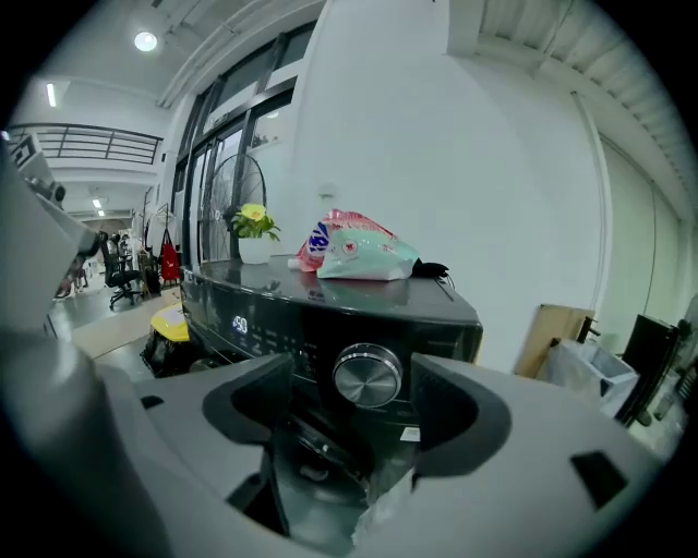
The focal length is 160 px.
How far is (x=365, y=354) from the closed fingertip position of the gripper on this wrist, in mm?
38

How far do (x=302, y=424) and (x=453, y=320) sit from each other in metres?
0.230

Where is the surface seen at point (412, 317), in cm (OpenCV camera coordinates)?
(5.8, 3.7, 14.0)

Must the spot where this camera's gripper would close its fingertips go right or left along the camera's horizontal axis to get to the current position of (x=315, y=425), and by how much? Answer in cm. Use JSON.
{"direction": "left", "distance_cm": 3.8}

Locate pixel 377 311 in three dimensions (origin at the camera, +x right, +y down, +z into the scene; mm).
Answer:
(28, 32, 150)

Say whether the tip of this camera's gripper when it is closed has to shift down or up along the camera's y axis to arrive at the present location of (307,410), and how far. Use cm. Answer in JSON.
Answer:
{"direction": "down", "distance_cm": 12.4}

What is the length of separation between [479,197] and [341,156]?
80.9 centimetres

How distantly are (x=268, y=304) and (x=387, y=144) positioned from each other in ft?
3.382

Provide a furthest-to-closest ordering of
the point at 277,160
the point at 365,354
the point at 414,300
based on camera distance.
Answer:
1. the point at 277,160
2. the point at 414,300
3. the point at 365,354

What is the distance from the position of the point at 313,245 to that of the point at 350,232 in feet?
0.317

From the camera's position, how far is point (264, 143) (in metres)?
1.414

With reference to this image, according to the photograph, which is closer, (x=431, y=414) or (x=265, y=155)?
(x=431, y=414)

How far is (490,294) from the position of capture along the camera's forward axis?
0.722m

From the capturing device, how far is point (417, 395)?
7.3 cm

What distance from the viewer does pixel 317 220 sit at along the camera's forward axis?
38.70 inches

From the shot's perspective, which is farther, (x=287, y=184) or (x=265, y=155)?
(x=265, y=155)

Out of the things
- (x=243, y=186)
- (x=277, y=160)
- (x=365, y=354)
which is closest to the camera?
(x=365, y=354)

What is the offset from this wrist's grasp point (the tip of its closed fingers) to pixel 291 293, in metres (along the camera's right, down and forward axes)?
(-0.059, -0.033, 0.079)

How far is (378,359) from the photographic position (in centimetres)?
13.0

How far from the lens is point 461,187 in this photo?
0.690m

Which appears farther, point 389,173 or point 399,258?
point 389,173

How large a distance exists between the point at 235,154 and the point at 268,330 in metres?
2.514

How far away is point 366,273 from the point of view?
0.260 m

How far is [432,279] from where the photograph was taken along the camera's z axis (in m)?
0.325

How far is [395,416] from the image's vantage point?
0.148 meters

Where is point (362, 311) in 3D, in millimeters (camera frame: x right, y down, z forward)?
(13, 32, 151)

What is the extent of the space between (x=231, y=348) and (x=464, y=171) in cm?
112.4
